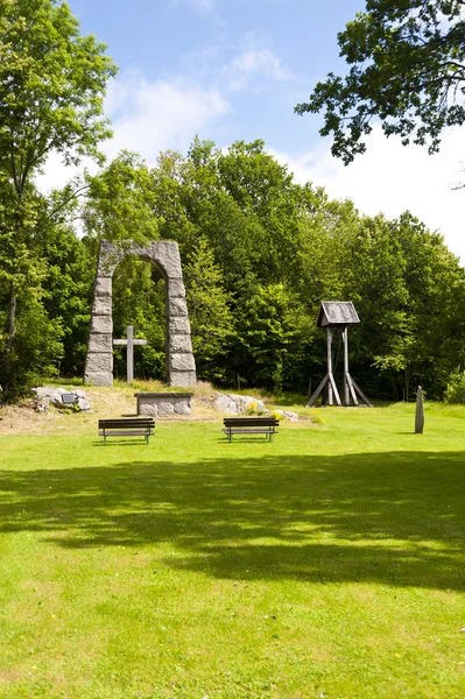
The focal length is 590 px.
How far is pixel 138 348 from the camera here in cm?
3622

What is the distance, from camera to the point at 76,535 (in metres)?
6.89

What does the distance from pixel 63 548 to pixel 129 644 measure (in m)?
2.43

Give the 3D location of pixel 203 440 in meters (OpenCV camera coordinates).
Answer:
(-0.80, 2.52, 16.19)

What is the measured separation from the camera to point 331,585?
523cm

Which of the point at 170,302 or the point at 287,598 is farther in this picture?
the point at 170,302

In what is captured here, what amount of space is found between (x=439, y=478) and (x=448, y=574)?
5.49m

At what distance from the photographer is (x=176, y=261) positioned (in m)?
28.3

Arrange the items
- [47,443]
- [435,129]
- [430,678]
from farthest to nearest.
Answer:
[47,443] > [435,129] > [430,678]

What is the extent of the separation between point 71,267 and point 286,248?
628 inches

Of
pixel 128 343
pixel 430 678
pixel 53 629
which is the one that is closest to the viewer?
pixel 430 678

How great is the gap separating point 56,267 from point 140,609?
3307 centimetres

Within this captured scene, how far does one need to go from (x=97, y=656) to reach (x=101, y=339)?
23423 millimetres

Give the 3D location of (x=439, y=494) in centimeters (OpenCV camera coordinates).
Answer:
(326, 228, 924)

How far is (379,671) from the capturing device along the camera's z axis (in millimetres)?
3836

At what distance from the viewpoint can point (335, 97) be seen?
446 inches

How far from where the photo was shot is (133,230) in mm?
24609

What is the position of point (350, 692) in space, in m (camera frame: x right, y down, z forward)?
(0.72, 2.11, 3.61)

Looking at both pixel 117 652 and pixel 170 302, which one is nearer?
pixel 117 652

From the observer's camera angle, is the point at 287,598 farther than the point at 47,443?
No

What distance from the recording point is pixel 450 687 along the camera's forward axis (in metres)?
3.64

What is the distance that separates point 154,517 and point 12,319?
16200 millimetres

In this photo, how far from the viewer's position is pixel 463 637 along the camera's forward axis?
4.29m
